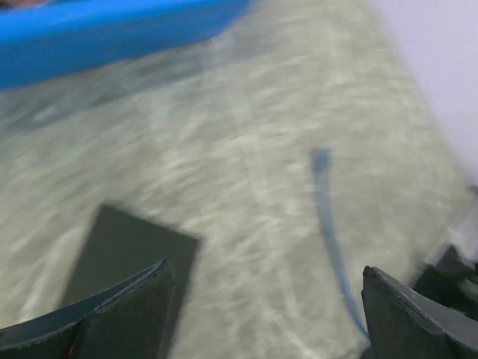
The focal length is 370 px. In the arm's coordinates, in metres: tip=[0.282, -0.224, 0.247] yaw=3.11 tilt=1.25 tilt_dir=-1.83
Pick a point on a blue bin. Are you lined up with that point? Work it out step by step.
Blue bin: pixel (34, 35)
Spot straight below the gripper: (131, 310)
Gap right in the picture: about -0.106 m
Gap up in the picture: about 0.154 m
Picture right, in the arm's axes = (cos(yaw), sin(yaw)) = (cos(3.11), sin(3.11)) = (-1.000, 0.032)
Picture up, in the arm's axes = (-sin(yaw), cos(yaw)) = (-0.032, -1.000)
Move = gap right * picture right + gap up * picture up = -0.106 * (-1.000, 0.032) + 0.154 * (-0.032, -1.000) = (0.101, -0.157) m
Goal = tip + move = (0.282, -0.224) + (0.101, -0.157) = (0.383, -0.381) m
Length of the move = sqrt(0.101^2 + (-0.157)^2) = 0.187 m
Lined up (within 0.02 m)? 0.187 >= 0.02, so no
